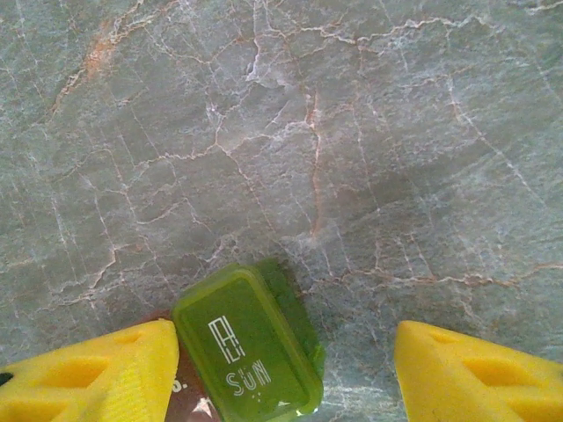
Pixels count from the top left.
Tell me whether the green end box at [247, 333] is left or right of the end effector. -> Left, I think.
